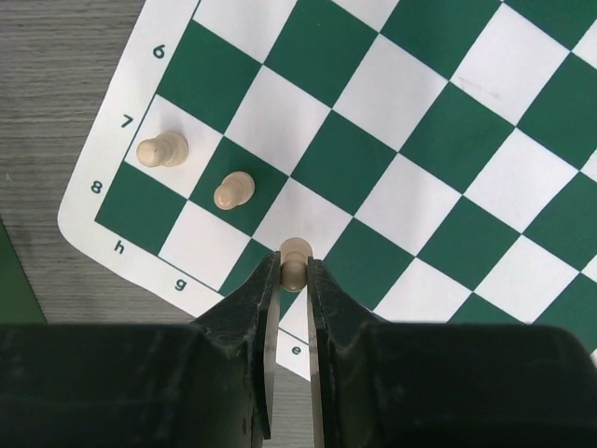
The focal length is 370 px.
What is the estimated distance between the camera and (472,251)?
0.583ft

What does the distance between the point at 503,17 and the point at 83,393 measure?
7.36 inches

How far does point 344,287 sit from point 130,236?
0.372ft

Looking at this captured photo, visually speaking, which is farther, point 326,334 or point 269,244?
point 269,244

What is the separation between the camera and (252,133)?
0.556 ft

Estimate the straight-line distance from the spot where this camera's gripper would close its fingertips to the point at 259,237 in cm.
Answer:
3.9

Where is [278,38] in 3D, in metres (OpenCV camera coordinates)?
(-0.009, -0.080, 0.158)

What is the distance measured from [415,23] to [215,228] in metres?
0.130

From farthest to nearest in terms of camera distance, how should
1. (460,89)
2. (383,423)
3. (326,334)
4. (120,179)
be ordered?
1. (120,179)
2. (460,89)
3. (326,334)
4. (383,423)

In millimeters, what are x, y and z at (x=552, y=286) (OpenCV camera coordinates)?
(126, 31, 180)

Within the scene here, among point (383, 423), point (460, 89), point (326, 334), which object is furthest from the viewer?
point (460, 89)

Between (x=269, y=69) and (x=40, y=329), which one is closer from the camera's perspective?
(x=40, y=329)

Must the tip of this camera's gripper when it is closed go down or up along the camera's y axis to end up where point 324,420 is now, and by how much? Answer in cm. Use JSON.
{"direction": "down", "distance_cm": 1.9}

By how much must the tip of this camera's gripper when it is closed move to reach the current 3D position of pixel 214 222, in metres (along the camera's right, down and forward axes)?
(-0.040, -0.018, 0.033)

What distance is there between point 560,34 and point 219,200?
15.8cm

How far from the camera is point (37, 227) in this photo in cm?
19.2

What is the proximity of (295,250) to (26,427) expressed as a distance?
0.415 feet

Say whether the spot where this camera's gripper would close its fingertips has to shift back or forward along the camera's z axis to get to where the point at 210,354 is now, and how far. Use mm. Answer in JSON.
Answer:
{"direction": "back", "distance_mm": 107}

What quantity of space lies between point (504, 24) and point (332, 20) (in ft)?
0.235

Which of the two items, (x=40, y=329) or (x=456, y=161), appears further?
(x=456, y=161)

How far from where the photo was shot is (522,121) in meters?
0.161

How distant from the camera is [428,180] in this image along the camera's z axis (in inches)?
6.69

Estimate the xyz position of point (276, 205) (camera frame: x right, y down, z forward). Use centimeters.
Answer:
(-1.1, -0.9, 17.8)

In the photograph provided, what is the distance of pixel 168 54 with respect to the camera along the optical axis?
0.163 meters

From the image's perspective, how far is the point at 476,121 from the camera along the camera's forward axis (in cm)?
16.2

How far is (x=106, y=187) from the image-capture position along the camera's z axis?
0.181 m

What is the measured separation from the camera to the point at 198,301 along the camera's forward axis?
0.195 metres
